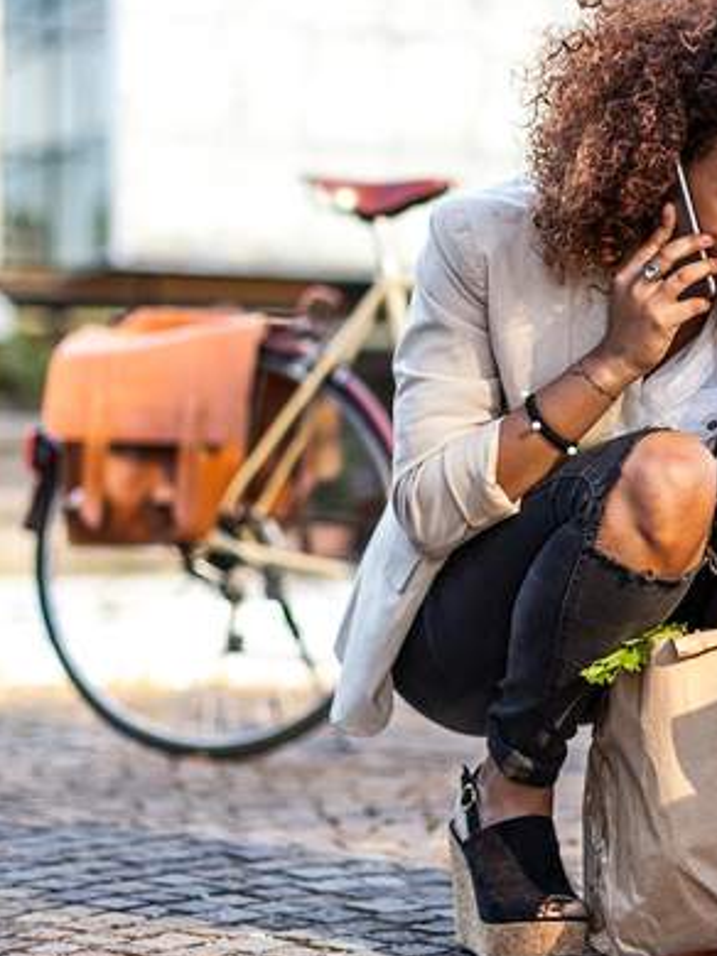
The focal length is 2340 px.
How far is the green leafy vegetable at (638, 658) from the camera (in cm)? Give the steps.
Edges: (584, 680), (686, 627)
Real size ~ 14.4 cm
Apparent size = sqrt((686 - 584)**2 + (680 - 627)**2) = 115 px
Depth = focal length * real size / apparent size = 2340 * 14.4 / 115 = 293.0 cm
